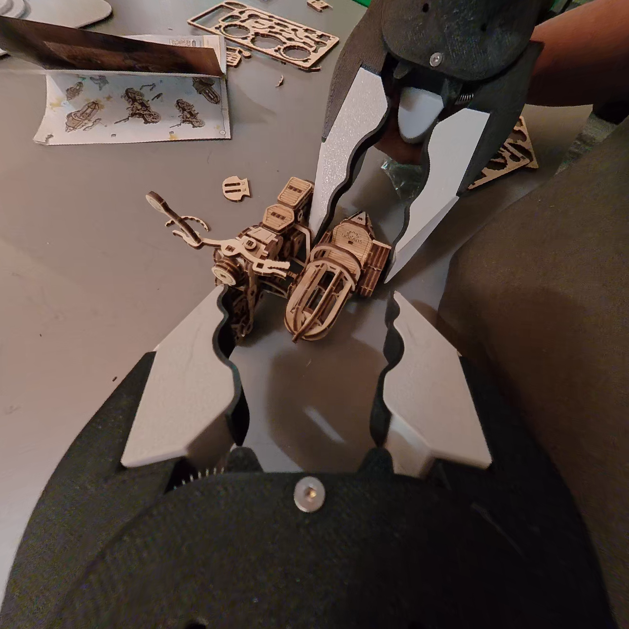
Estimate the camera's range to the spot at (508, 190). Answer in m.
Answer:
about 0.255 m
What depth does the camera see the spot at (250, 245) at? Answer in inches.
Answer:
about 5.7 in
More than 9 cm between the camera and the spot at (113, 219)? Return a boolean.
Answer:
true
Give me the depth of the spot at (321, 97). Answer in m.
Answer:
about 0.291 m
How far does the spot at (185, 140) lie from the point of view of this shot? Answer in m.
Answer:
about 0.247 m
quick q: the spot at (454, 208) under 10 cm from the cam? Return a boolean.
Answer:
false
